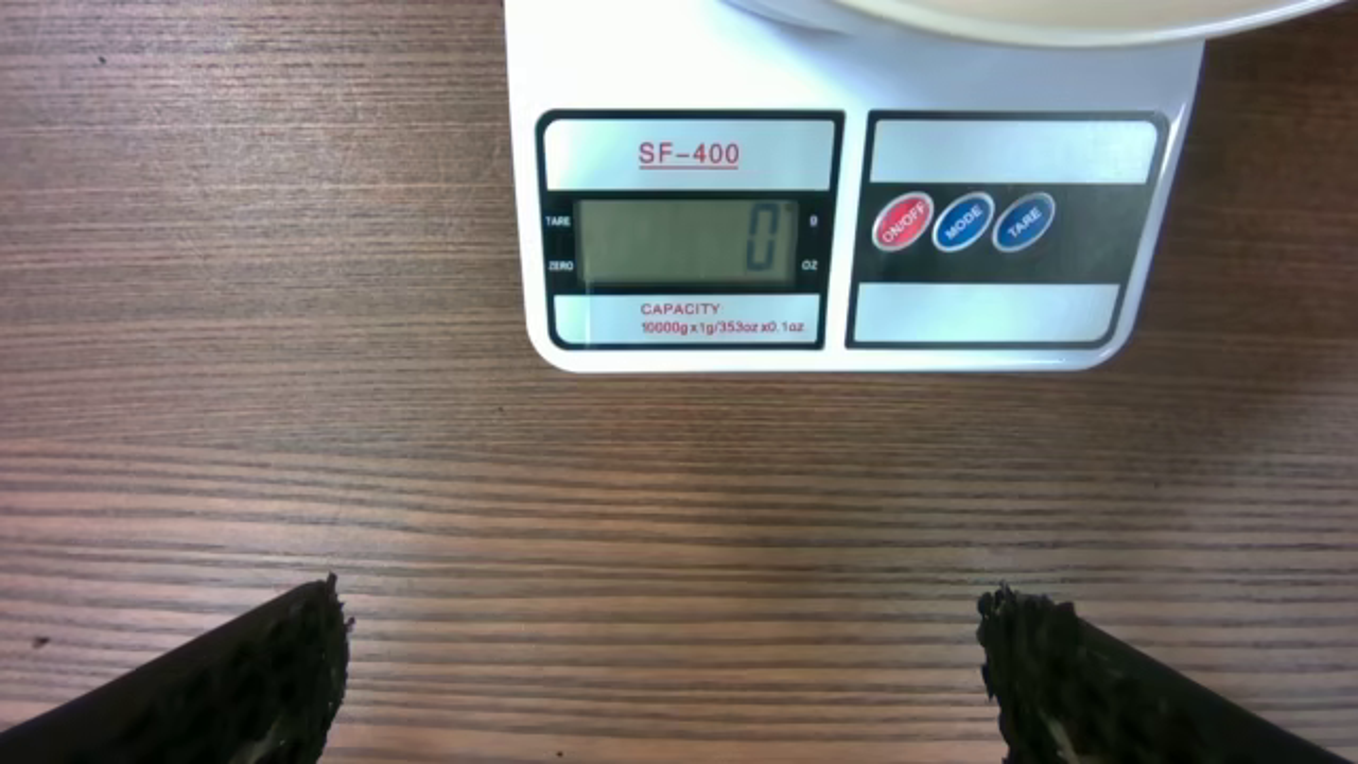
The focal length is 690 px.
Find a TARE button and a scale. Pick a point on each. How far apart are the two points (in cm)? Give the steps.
TARE button: at (1025, 221), depth ≈ 16.1 cm
Scale: at (864, 200), depth ≈ 15.8 cm
Offset across the image ≈ 3.9 cm
Depth offset = 16.1 − 15.8 = 0.3 cm
Straight-line distance = √(offset across the image² + depth offset²) = √(3.9² + 0.3²) = 3.9 cm
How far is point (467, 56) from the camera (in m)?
0.167
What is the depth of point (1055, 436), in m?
0.197
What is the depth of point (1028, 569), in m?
0.209
